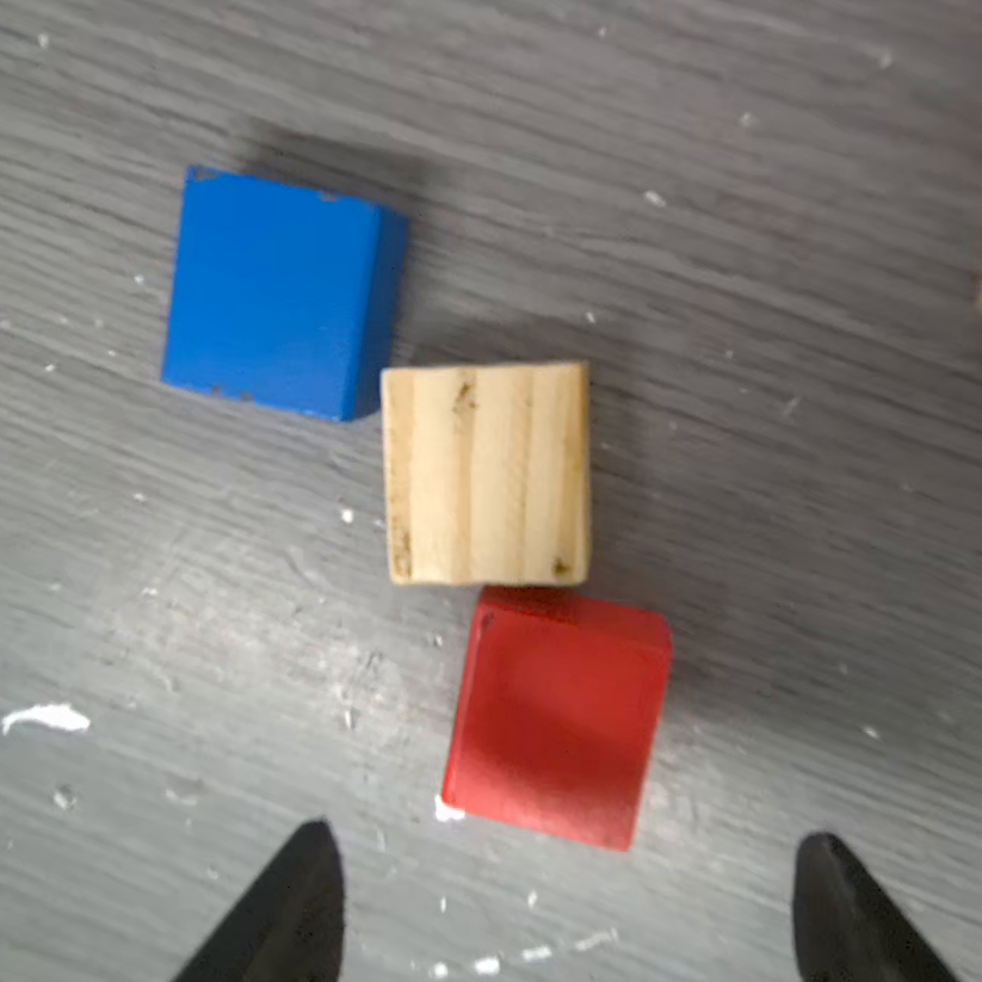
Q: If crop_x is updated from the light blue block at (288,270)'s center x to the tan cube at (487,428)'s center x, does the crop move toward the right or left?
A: right
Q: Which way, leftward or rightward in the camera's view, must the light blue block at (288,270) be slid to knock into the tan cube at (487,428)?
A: rightward
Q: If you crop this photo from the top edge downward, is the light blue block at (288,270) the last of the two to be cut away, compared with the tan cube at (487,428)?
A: no
